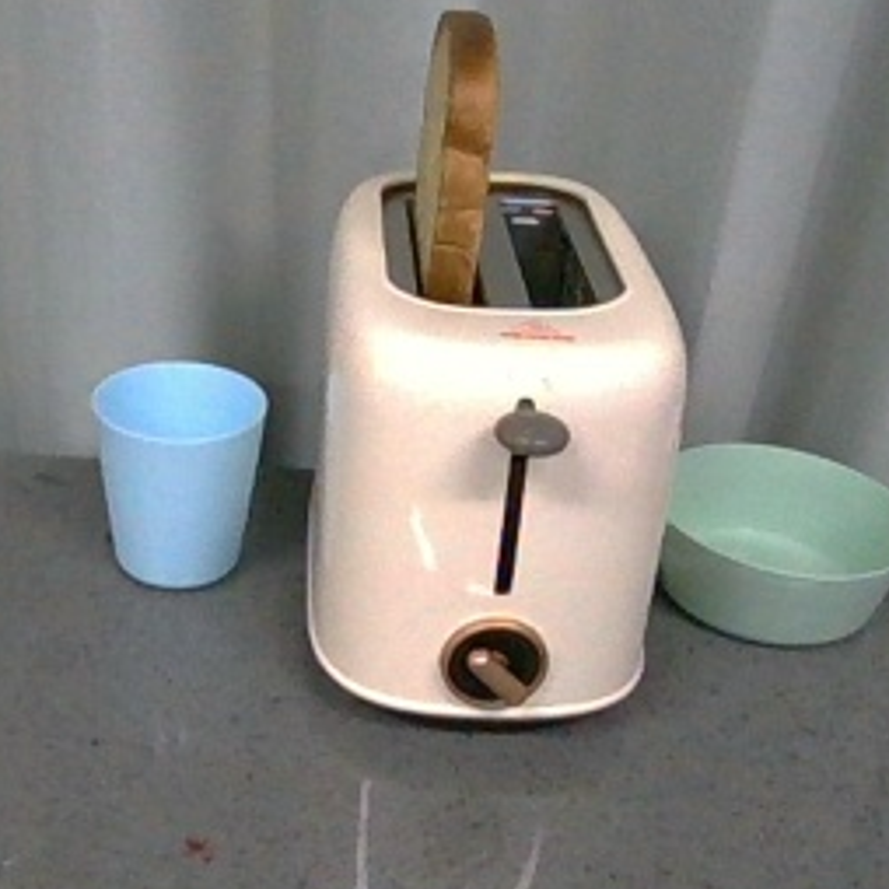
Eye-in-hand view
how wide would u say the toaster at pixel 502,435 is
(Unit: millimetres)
127 mm.
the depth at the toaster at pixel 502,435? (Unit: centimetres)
46 cm.
